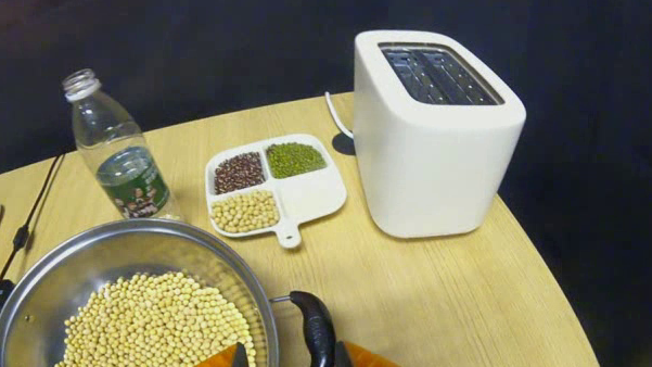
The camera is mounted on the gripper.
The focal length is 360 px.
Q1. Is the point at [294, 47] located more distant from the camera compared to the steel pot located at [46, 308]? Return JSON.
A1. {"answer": true}

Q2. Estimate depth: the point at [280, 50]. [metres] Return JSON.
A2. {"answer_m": 0.521}

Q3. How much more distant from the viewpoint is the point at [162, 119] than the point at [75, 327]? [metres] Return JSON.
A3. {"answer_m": 0.338}

